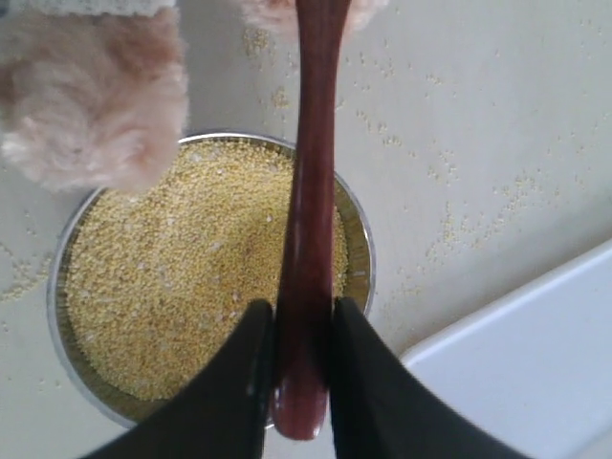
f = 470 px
How far does the wooden spoon at pixel (310, 191) lie from the point of view of this shot, in centimetres? Just the number.
Answer: 10.9
What distance separates the wooden spoon at pixel (310, 191) from the spot at pixel (123, 179), in centimetres? Just the number.
Answer: 5.0
How far would I have to move to get from the spot at pixel (237, 195) to the spot at pixel (414, 278) in a straight line, in centimetres? Just the number.
Answer: 14.4
